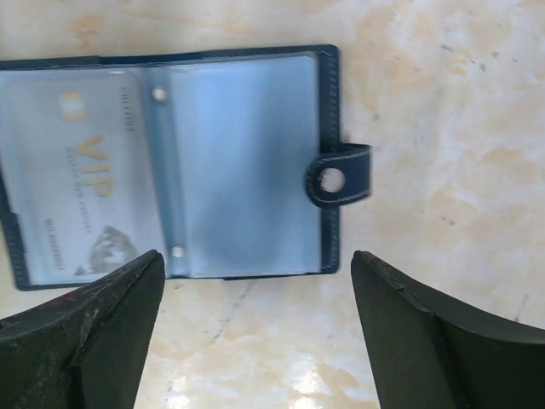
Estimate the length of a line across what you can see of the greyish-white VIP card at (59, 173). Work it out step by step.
Physical size ≈ 6.3 cm
Edges: (5, 181), (148, 161)
Apparent size = √((148 − 5)² + (181 − 161)²) = 144 px
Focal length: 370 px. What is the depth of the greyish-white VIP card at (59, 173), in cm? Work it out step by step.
Distance = focal length × physical size ÷ apparent size = 370 × 6.3 ÷ 144 = 16.2 cm
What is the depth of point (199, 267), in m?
0.18
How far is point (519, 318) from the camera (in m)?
0.21
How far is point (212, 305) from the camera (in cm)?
19.1
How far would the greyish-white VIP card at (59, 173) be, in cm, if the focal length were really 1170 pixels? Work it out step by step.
Distance = focal length × physical size ÷ apparent size = 1170 × 6.3 ÷ 144 = 51.2 cm
